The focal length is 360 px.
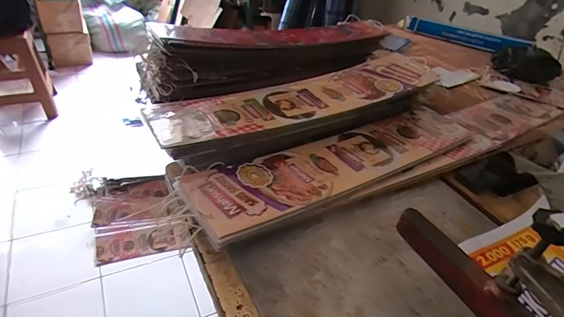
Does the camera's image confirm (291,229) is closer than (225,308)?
No

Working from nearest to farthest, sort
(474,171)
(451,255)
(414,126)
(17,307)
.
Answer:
(451,255) < (474,171) < (414,126) < (17,307)

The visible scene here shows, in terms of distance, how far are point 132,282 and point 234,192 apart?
1170 millimetres

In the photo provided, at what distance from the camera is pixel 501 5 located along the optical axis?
1726mm

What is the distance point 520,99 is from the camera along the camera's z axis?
2.991 feet

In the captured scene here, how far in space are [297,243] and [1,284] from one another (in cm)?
152.9

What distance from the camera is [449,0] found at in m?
1.966

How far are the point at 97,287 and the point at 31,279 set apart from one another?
0.950ft

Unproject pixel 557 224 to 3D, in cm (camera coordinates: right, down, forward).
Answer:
(21.5, 5.1, 27.8)

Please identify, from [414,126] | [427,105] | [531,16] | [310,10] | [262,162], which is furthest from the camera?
[310,10]

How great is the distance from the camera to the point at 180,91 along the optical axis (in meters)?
0.696

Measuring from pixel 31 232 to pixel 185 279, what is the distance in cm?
75.9

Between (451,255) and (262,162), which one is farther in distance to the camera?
(262,162)

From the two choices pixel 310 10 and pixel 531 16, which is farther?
pixel 310 10

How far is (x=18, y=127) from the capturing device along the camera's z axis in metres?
2.336

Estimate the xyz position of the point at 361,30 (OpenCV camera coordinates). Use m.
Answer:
(0.197, -0.316, 0.885)

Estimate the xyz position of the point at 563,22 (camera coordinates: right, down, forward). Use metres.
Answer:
(1.169, -0.566, 1.485)

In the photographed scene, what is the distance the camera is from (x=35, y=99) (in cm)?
218.8

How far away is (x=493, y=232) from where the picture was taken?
21.56 inches

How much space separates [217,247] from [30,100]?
233.6cm

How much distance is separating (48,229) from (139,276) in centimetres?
52.6

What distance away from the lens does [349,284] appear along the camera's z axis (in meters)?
0.439

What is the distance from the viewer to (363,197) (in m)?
0.549
